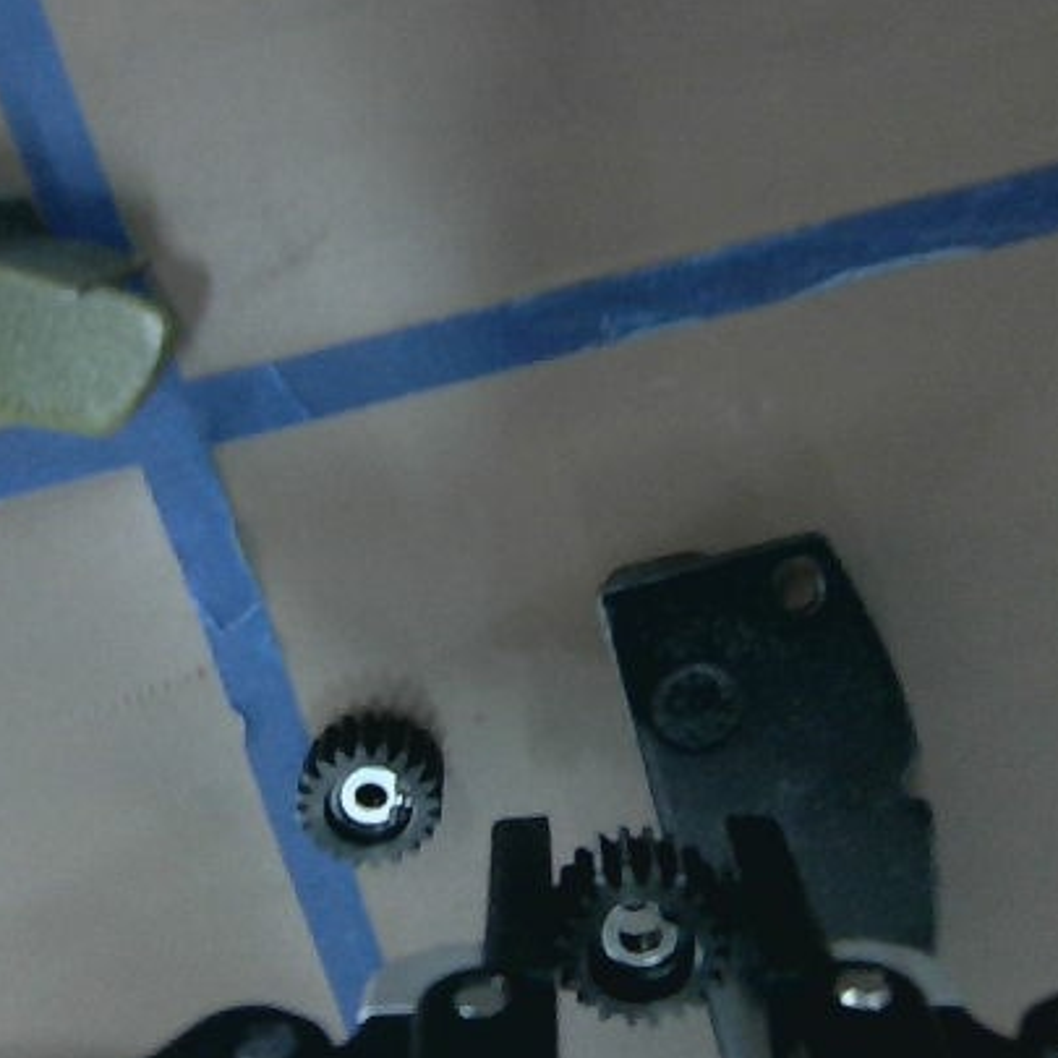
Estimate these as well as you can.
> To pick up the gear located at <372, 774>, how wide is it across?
About 0.8 inches
